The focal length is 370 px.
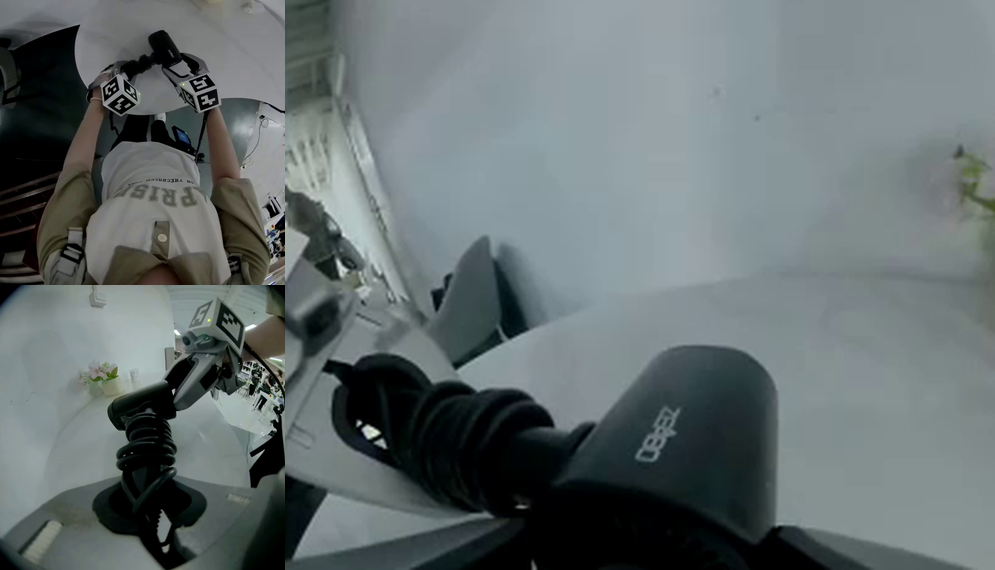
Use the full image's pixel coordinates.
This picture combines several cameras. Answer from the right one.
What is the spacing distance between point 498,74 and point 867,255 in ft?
2.809

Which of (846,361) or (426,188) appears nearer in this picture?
(846,361)

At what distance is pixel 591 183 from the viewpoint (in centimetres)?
73.0

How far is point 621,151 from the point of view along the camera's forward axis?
641 millimetres

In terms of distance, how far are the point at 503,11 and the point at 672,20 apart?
468 millimetres

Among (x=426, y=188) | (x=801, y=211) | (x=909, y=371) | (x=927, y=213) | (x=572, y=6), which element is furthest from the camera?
(x=426, y=188)

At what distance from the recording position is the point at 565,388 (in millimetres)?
308

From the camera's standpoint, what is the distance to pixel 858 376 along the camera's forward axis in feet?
0.787

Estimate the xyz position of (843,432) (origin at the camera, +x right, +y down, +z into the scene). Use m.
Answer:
(0.125, 0.088, 0.197)

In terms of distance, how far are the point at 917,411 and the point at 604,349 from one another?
0.890ft

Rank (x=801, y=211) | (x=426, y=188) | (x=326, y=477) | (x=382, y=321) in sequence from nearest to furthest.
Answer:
(x=326, y=477), (x=382, y=321), (x=801, y=211), (x=426, y=188)

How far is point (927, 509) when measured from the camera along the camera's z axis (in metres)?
0.135

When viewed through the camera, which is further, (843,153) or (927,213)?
(843,153)

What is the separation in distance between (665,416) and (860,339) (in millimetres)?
256

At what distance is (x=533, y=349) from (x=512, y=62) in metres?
0.680

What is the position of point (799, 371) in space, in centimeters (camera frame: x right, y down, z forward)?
(12.0, 6.3, 26.1)

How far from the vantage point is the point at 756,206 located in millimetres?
497

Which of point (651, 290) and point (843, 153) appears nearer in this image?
point (843, 153)

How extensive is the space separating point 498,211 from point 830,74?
0.965 metres

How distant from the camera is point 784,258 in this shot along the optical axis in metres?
0.496

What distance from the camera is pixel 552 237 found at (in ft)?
3.012

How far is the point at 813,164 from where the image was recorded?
1.371 ft

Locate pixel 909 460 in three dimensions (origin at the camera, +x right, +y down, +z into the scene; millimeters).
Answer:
(152, 94, 165)
